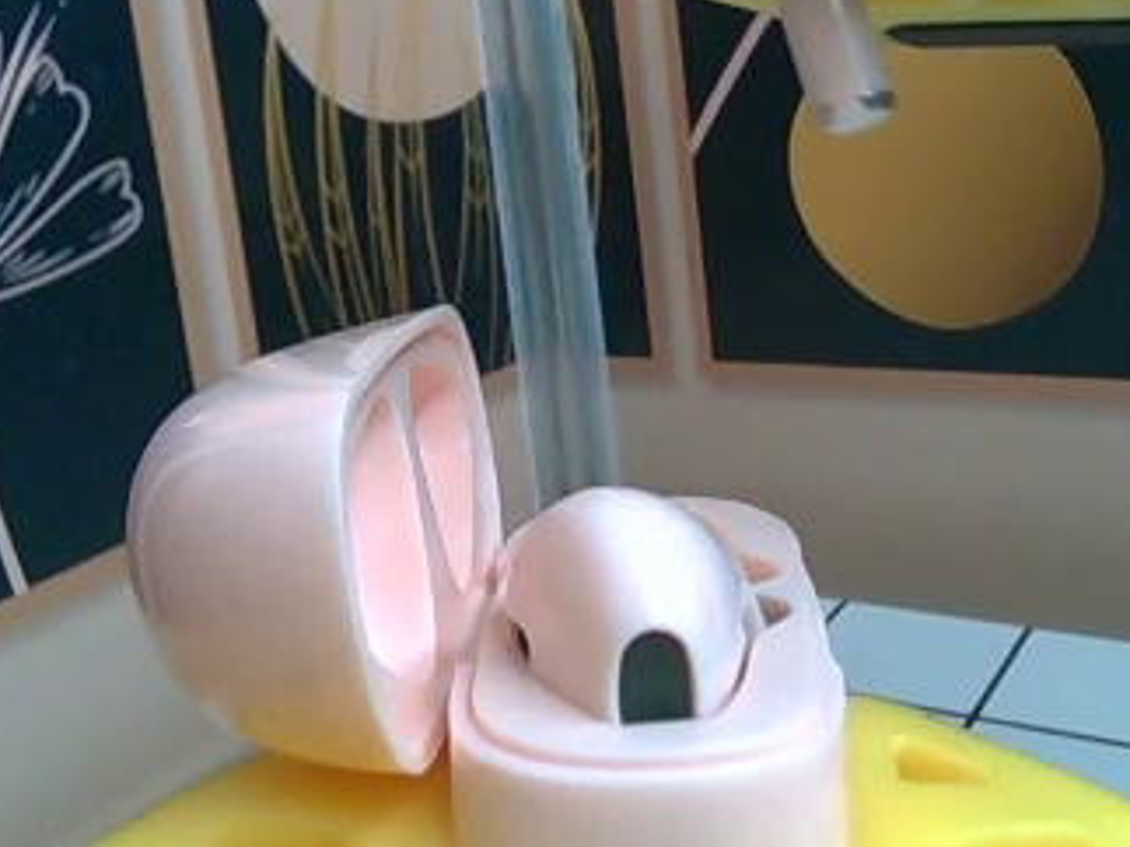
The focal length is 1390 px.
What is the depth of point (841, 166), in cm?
78.8
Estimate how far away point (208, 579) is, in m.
0.07
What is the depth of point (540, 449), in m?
0.90
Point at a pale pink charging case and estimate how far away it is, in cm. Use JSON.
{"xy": [652, 820], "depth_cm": 6.1}
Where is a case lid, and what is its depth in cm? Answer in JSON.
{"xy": [306, 530], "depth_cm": 6.8}
